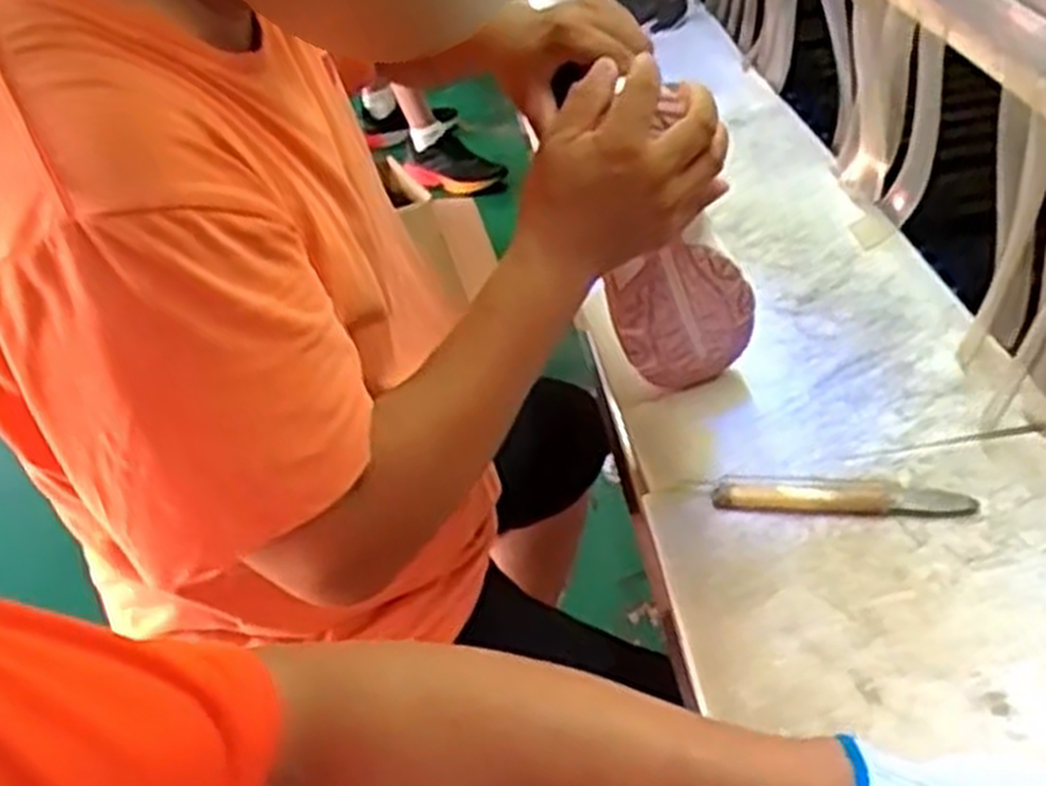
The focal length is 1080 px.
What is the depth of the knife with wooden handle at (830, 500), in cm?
71.6
